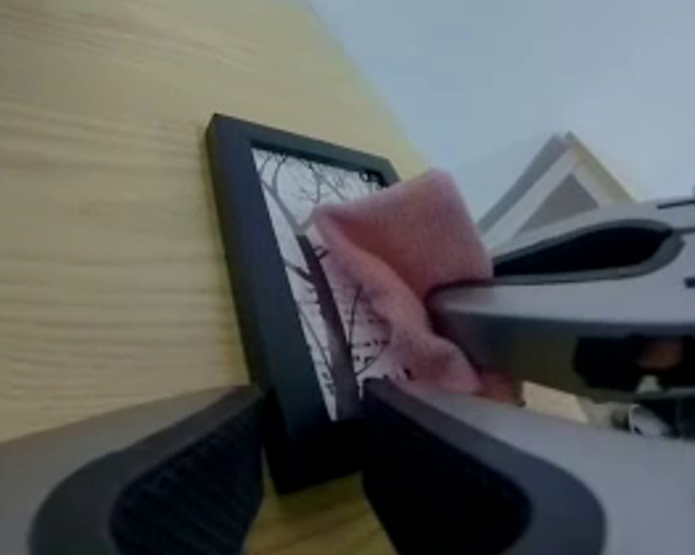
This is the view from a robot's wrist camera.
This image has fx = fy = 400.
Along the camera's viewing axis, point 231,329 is 128 mm out.
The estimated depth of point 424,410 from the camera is 92 mm.
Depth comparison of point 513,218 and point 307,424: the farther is point 513,218.
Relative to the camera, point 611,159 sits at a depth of 1060 mm.
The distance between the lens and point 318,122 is 244 mm.
